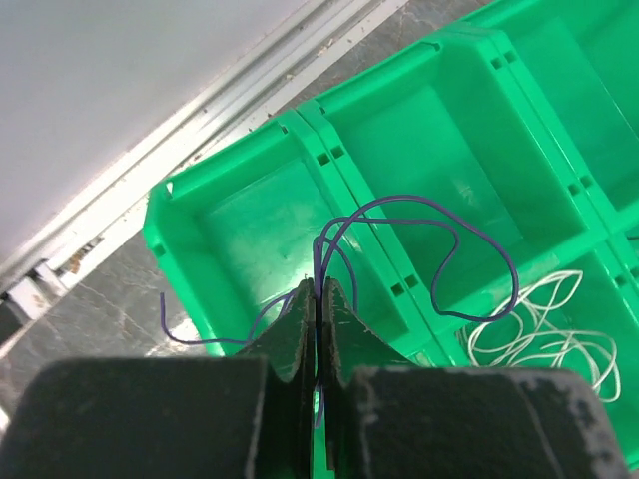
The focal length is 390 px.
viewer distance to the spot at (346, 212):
9 in
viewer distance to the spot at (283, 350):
3 in
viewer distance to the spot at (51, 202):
13 in
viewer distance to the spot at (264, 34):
14 in
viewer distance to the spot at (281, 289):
12 in
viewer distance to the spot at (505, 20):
11 in
